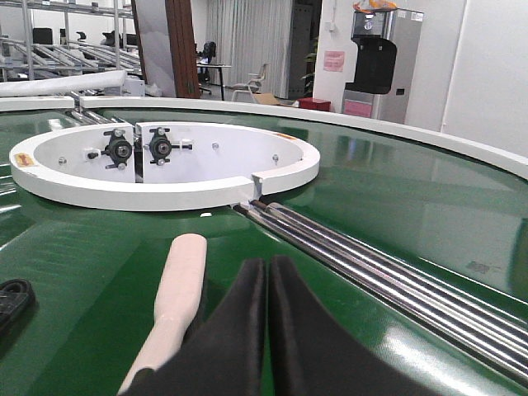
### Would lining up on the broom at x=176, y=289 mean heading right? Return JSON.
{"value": false}

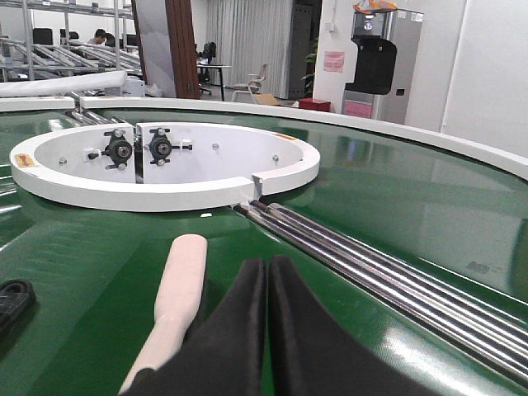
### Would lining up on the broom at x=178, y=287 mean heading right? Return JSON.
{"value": false}

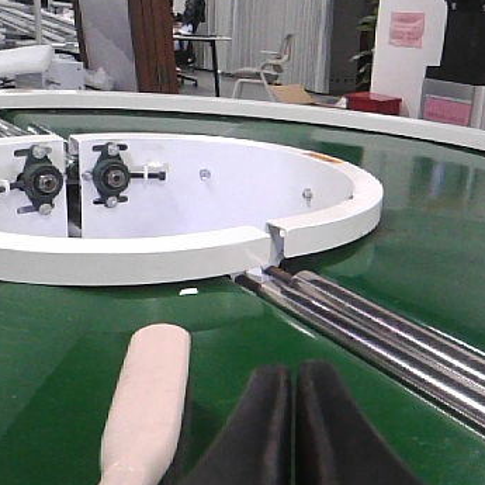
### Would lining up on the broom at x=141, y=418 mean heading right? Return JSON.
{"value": false}

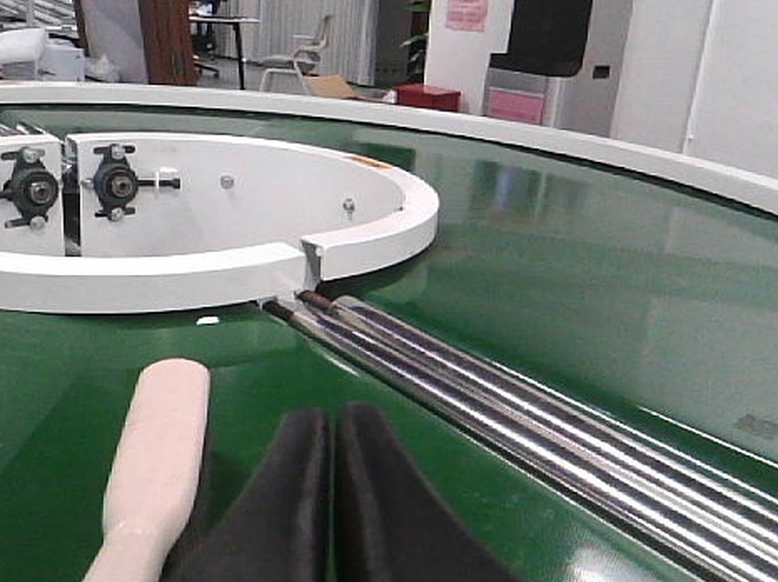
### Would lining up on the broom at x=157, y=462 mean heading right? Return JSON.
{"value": false}

